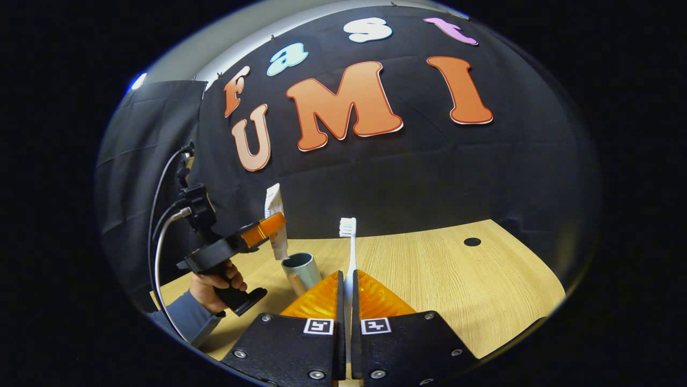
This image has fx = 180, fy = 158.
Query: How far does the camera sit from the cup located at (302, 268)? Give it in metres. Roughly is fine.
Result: 0.31
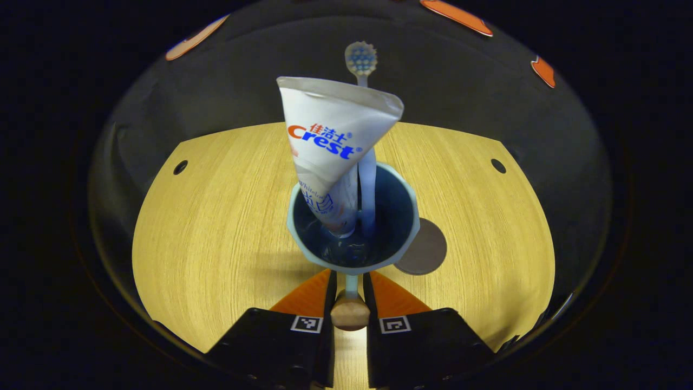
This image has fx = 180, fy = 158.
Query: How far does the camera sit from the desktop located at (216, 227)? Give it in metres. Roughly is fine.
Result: 0.24
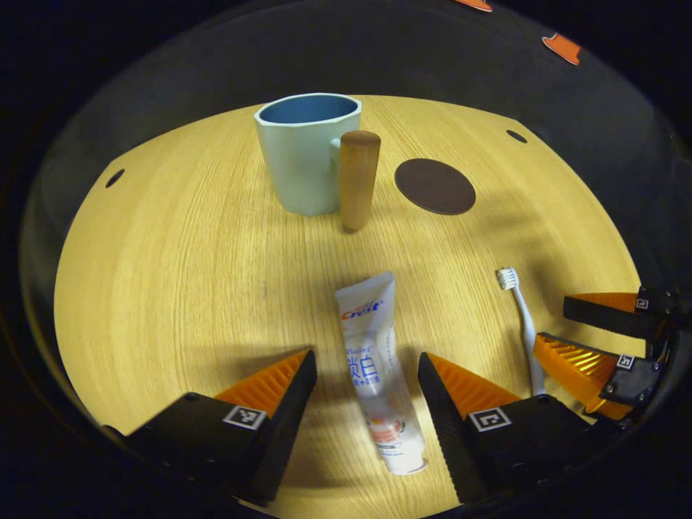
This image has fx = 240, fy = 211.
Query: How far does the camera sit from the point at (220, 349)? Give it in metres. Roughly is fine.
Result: 0.14
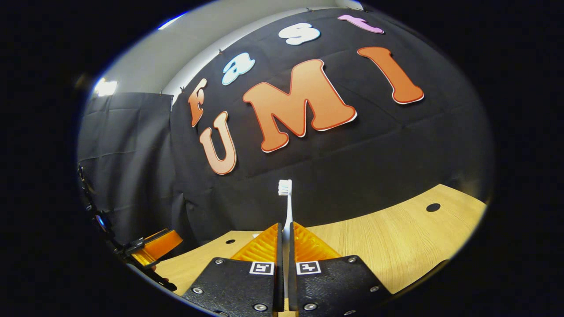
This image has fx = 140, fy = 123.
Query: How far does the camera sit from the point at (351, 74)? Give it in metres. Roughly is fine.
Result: 0.31
